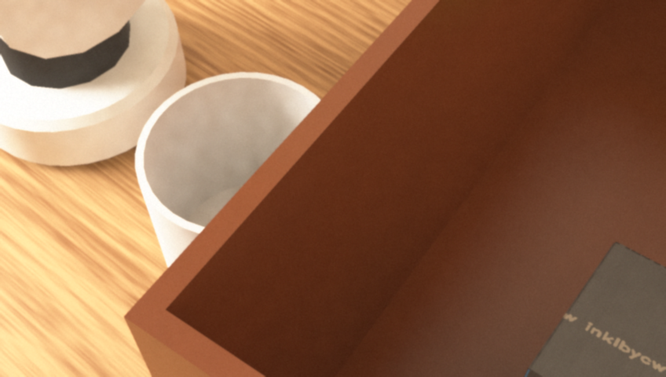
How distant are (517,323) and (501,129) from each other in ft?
0.30

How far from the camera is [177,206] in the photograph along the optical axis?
0.41m

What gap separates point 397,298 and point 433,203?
4.9cm

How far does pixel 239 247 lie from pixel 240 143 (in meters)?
0.18

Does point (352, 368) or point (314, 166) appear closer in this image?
point (314, 166)

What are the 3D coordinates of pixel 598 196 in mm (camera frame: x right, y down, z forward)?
(127, 4, 427)

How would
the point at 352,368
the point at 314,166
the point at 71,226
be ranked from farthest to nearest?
the point at 71,226
the point at 352,368
the point at 314,166

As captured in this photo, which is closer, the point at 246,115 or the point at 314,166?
the point at 314,166

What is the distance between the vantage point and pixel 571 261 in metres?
0.41

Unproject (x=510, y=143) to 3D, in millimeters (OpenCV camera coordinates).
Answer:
(89, -23, 446)

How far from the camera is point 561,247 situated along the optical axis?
1.350 feet

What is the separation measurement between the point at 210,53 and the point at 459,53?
213 mm

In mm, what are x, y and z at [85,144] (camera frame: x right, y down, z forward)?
(-119, -21, 432)

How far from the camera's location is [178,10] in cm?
50.9

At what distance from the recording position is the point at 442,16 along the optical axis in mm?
277

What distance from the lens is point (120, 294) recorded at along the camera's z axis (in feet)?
1.33

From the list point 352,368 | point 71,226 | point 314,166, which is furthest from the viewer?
point 71,226

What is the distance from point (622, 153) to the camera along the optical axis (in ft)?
1.45

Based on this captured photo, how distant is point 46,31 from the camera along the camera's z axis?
0.38 metres

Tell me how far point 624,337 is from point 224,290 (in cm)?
13.9

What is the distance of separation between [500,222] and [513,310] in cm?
4.6

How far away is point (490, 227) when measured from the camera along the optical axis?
41.8cm

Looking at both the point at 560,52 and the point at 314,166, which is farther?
the point at 560,52
